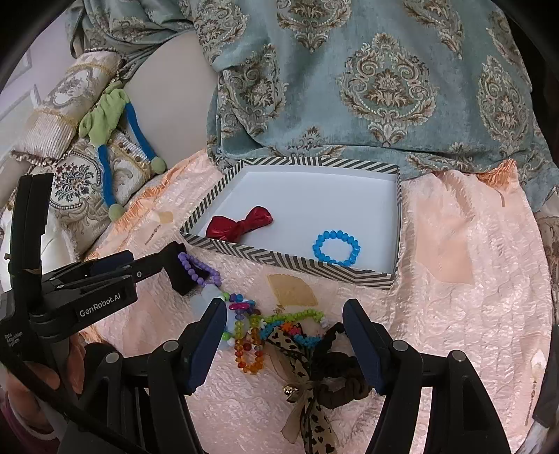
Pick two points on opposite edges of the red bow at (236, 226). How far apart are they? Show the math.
Real span: about 11.1 cm
Opposite edges: (205, 234), (272, 218)
Span in pixels = sqrt((272 - 205)^2 + (234 - 218)^2) = 69 px
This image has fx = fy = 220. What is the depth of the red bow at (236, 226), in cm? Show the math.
Distance from the camera = focal length * real span / span in pixels = 220 * 11.1 / 69 = 35.4 cm
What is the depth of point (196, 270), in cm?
30.1
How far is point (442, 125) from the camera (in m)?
0.292
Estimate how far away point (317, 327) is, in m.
0.222
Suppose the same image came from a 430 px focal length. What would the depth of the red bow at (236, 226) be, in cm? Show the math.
Distance from the camera = focal length * real span / span in pixels = 430 * 11.1 / 69 = 69.2 cm
